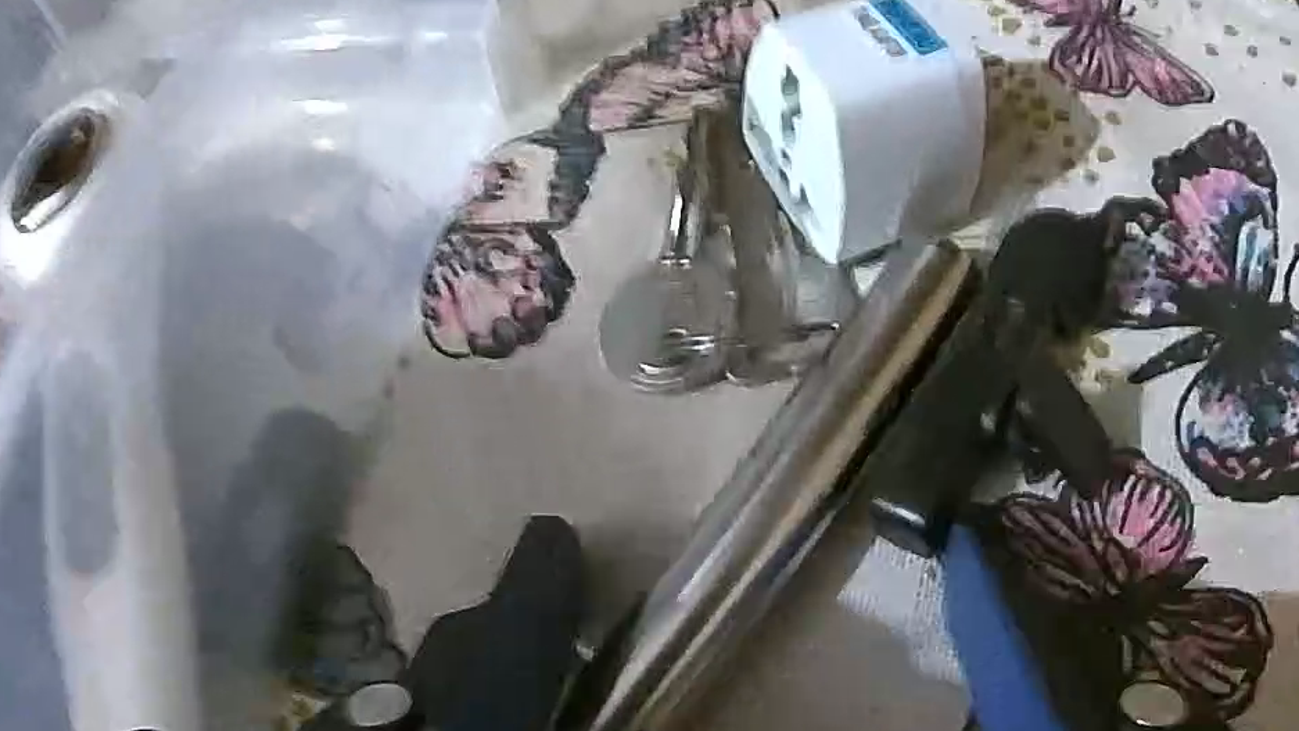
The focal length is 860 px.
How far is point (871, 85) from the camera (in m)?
0.125
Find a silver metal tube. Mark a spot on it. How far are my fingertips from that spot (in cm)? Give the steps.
Where the fingertips would meet: pixel (773, 567), depth ≈ 12.9 cm
Silver metal tube: pixel (777, 501), depth ≈ 11.9 cm
Ahead = object depth - fingertip depth = 11.9 - 12.9 = -1.0 cm
Right of the fingertips ≈ 0.0 cm
Down from the fingertips ≈ -1.3 cm
Distance = sqrt(ahead^2 + right^2 + down^2) = sqrt((-1.0)^2 + 0.0^2 + (-1.3)^2) = 1.6 cm
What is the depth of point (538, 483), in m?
0.132
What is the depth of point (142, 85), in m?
0.193
